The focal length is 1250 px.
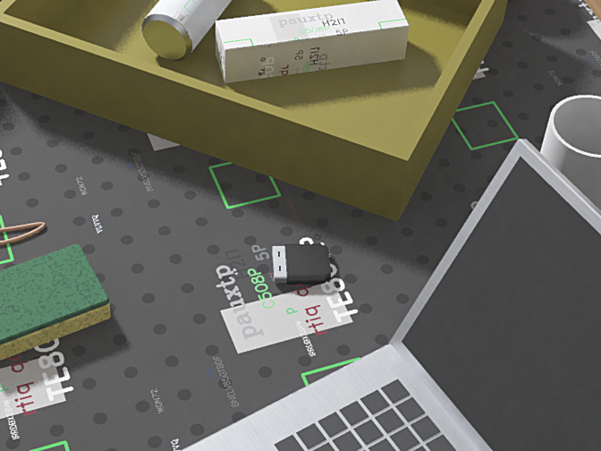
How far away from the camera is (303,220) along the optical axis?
107.2cm

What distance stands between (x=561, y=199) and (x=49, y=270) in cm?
40.3

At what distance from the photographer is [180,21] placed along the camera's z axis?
115.7 centimetres

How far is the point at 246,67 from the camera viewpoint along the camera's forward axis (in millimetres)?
1168

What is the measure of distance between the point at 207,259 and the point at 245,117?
0.415ft

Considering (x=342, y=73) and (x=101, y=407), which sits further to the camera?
(x=342, y=73)

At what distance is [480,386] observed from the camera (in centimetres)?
91.2

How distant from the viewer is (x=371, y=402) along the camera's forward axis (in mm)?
938

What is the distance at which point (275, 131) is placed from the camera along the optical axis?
106.1cm

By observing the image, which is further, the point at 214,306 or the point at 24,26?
the point at 24,26

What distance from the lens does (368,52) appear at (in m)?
1.19

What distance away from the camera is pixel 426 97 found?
46.40 inches

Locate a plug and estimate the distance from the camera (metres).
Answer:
[301,264], 1.026 metres

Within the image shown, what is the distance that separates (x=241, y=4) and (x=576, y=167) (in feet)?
1.30

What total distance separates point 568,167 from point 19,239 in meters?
0.46

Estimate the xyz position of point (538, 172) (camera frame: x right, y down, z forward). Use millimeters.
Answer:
(165, -37, 867)

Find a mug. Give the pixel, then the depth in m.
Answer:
(591, 135), 1.110 m

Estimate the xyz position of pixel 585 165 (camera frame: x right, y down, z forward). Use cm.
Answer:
(23.6, -4.9, 104.0)

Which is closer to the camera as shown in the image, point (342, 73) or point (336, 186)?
point (336, 186)

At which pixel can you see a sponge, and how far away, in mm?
(34, 302), 969 mm
